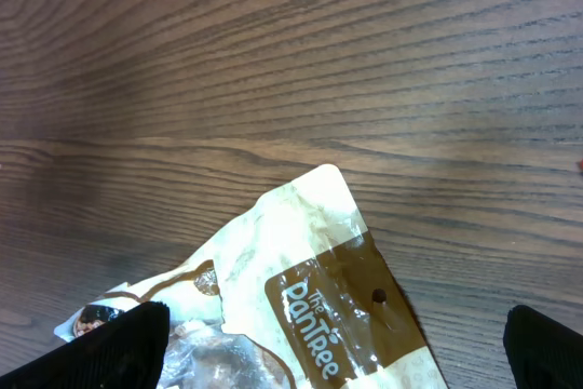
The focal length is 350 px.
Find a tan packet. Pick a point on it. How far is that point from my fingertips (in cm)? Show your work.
Where the fingertips would meet: at (338, 321), depth ~ 9.5 cm
Tan packet: at (314, 303), depth ~ 18.8 cm
Forward = object depth - fingertip depth = 18.8 - 9.5 = 9.3 cm
Right of the fingertips ~ -1.3 cm
Down from the fingertips ~ 2.4 cm
Total distance = sqrt(forward**2 + right**2 + down**2) = sqrt(9.3**2 + (-1.3)**2 + 2.4**2) = 9.7 cm
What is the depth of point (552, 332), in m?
0.07
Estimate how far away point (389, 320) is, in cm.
18.7
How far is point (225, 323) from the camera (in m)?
0.21
